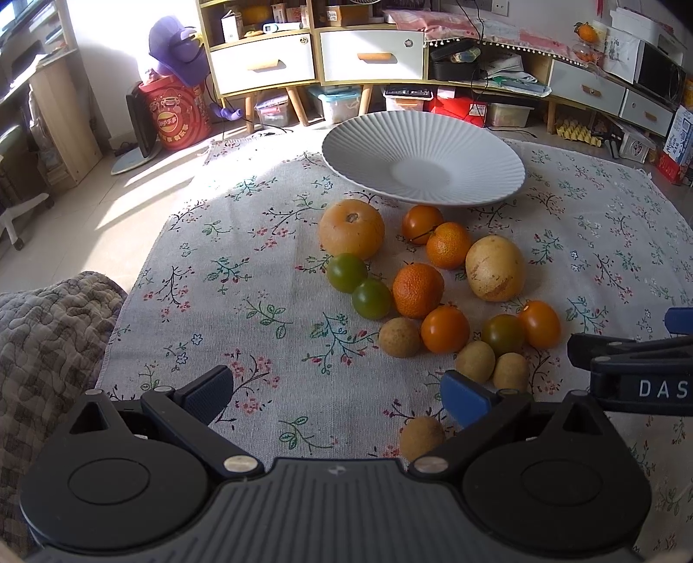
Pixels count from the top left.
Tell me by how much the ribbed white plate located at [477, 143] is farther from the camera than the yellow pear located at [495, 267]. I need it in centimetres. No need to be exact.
The ribbed white plate located at [477, 143] sits 12 centimetres further back.
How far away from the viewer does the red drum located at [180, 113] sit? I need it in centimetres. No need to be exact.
It's roughly 104 centimetres from the lens.
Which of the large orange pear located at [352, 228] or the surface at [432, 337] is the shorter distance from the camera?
That's the surface at [432, 337].
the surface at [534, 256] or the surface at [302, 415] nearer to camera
The surface at [302, 415] is closer to the camera.
